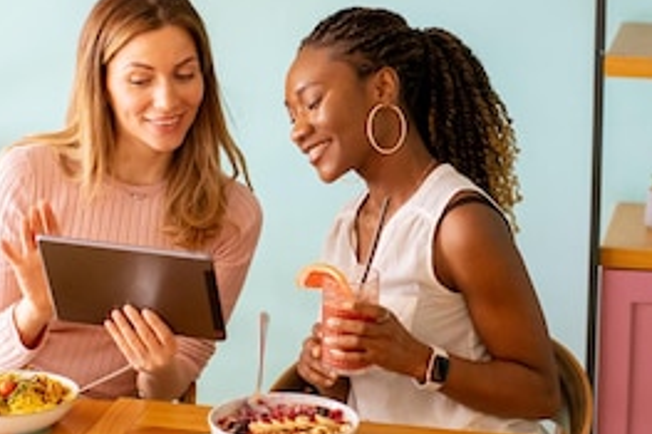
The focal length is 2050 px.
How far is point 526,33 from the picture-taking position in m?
3.76

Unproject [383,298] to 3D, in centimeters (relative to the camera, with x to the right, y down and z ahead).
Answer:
(8, 11, 284)

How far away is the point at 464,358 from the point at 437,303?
3.3 inches

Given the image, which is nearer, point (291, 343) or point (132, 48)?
point (132, 48)

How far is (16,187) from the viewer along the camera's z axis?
303 cm

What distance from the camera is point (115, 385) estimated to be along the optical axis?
3.07 m

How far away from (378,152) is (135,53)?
396mm

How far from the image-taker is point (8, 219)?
3018mm

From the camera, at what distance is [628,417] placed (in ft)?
11.6

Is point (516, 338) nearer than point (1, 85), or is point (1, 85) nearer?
point (516, 338)

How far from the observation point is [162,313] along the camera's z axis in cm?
273

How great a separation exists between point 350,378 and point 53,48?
1341 millimetres

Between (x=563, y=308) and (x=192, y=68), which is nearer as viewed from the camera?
(x=192, y=68)

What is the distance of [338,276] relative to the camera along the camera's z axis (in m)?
2.66

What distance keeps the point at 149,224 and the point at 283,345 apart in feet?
3.54

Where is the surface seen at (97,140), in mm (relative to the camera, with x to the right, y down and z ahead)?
(-335, -113, 3029)

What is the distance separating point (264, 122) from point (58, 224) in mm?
968

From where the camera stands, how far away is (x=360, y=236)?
2910 millimetres

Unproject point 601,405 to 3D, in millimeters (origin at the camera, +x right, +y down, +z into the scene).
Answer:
(476, 326, 3530)

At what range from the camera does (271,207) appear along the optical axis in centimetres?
400

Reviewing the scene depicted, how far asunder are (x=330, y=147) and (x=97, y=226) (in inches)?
16.7
